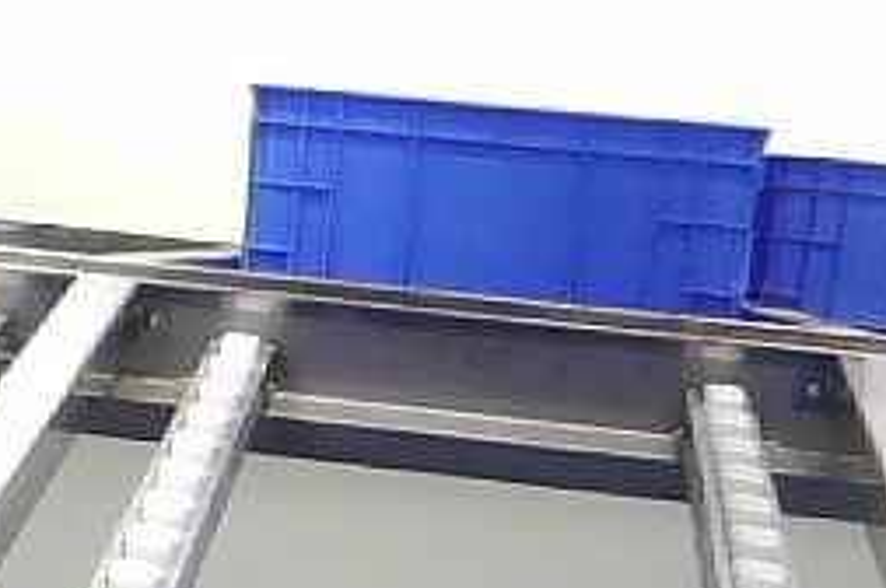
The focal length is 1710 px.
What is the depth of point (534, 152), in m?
1.30
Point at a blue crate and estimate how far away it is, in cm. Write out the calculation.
Location: (604, 211)
Edge pixels: (252, 179), (751, 222)
Size in pixels = √((751 − 252)² + (222 − 179)²) = 501 px
Actual size ≈ 38.1 cm
Depth = focal length × actual size / size in pixels = 1710 × 38.1 / 501 = 130.0 cm
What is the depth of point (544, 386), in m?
1.03
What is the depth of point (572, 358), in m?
1.02
